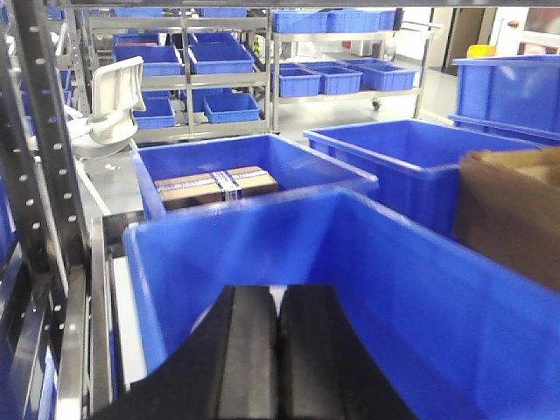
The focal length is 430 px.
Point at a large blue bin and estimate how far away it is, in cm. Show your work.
Pixel: (510, 91)
Endpoints: (506, 57), (506, 124)
Size in pixels = 124 - 57 = 67 px
Real size ≈ 16.9 cm
Distance from the camera = focal length × real size / size in pixels = 430 × 16.9 / 67 = 108.5 cm
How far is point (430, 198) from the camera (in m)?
0.740
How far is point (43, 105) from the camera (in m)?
0.713
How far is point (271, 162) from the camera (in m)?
1.040
